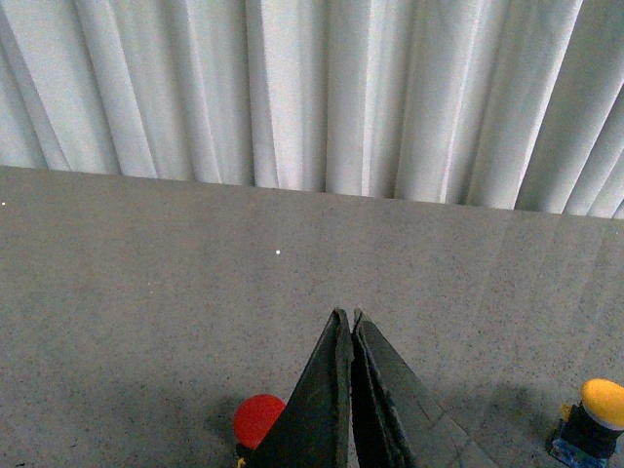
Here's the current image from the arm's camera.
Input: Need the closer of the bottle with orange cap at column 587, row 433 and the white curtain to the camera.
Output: The bottle with orange cap
